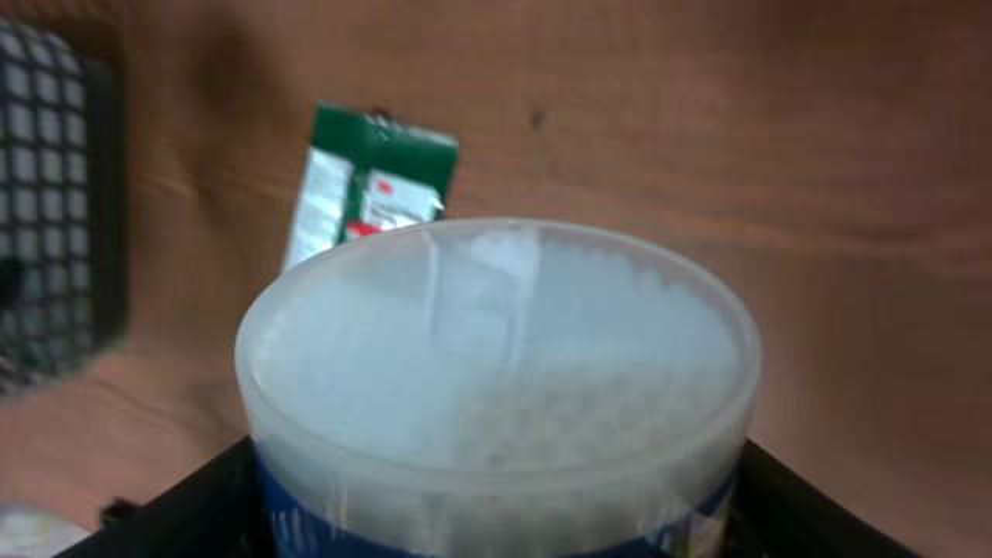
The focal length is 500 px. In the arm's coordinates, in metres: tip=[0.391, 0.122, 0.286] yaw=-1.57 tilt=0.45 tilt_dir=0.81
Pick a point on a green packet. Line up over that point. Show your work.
Green packet: at (380, 161)
Going straight down, the gripper lands at: (625, 278)
Error right in the picture ≈ -0.202 m
Error up in the picture ≈ 0.089 m
Picture right, in the arm's axes = (cos(yaw), sin(yaw)) = (cos(-1.57), sin(-1.57)) = (0.001, -1.000)
Picture up, in the arm's axes = (-sin(yaw), cos(yaw)) = (1.000, 0.001)
Move = error right × picture right + error up × picture up = -0.202 × (0.001, -1.000) + 0.089 × (1.000, 0.001) = (0.089, 0.202) m
New position = tip + move = (0.391, 0.122) + (0.089, 0.202) = (0.480, 0.324) m
Length of the move = √(0.089² + 0.202²) = 0.221 m
Lined up already (within 0.02 m)? 0.221 ≥ 0.02, so no
